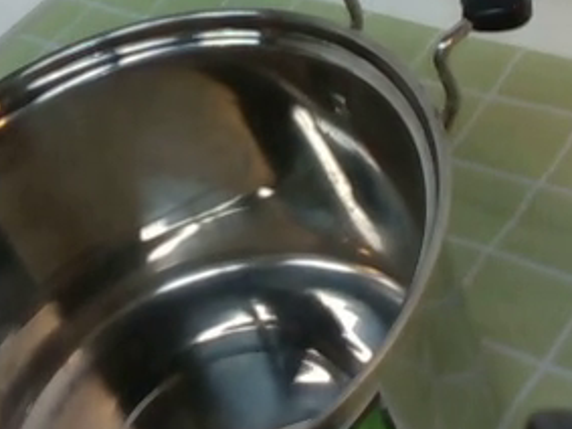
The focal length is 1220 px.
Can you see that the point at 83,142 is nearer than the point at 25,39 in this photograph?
Yes

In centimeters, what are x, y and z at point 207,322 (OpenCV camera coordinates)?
(-3.3, 4.5, 51.5)

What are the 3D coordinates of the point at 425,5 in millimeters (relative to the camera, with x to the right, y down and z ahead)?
(69, -104, 612)

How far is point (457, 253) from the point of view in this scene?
52.4cm

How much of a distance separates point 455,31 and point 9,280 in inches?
8.30

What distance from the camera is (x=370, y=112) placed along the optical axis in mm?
432

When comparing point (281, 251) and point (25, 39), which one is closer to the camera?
point (281, 251)

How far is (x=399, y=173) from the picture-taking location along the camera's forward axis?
1.430ft

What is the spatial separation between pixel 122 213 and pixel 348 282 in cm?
9.8

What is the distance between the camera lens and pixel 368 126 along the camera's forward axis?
43.9 cm

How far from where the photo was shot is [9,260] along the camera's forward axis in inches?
19.19

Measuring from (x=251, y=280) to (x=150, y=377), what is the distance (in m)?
0.06

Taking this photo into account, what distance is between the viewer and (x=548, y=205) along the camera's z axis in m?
0.53

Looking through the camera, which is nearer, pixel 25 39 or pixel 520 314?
pixel 520 314

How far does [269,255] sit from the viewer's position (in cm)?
51.5

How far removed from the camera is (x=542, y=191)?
534 millimetres

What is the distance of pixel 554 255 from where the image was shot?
1.662 ft

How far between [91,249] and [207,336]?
60 mm

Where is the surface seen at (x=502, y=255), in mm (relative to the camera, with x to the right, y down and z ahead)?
(89, 17, 515)

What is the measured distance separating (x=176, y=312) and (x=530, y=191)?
0.16 meters

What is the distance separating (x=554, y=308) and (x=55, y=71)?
21.6cm
